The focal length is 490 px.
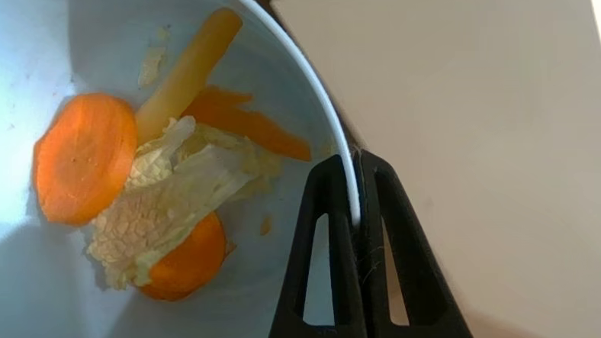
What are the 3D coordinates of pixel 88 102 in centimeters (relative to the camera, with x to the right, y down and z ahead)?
(-6.7, -2.1, 15.6)

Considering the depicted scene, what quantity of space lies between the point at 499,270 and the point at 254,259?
0.51 m

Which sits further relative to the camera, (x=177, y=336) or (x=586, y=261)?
(x=586, y=261)

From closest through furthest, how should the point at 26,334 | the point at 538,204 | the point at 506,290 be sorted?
1. the point at 26,334
2. the point at 538,204
3. the point at 506,290

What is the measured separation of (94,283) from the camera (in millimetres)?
166

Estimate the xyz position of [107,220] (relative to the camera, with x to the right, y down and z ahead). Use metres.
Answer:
(-0.064, 0.017, 0.161)

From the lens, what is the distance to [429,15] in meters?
0.36

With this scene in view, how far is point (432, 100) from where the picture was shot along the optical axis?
431 millimetres

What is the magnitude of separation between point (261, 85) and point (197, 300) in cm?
7.7

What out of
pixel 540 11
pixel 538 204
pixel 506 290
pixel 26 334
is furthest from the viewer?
pixel 506 290

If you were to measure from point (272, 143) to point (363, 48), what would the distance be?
1.041 ft

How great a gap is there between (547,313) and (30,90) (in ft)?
2.07

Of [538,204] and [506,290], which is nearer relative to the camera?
[538,204]

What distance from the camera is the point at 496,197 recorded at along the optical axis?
0.48 m

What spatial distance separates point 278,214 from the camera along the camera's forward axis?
0.15 m

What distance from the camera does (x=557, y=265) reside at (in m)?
0.50

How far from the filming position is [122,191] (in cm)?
15.6

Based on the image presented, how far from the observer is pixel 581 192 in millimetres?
397

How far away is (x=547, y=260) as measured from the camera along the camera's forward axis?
506mm

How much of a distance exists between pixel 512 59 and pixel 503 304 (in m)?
0.43

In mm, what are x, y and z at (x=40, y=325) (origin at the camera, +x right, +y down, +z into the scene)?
(-80, 48, 149)

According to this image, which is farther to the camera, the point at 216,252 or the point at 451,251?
the point at 451,251

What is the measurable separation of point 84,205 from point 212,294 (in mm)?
51
